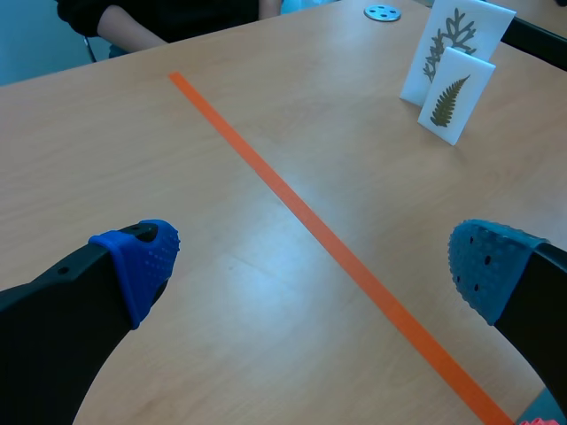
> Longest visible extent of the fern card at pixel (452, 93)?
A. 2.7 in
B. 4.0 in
B
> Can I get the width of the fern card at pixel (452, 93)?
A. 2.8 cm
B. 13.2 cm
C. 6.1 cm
C
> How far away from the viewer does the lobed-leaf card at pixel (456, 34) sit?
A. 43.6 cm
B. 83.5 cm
A
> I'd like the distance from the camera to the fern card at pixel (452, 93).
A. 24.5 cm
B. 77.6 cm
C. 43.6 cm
C
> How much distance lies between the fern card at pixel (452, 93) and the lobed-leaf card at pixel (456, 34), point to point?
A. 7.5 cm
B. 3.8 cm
A
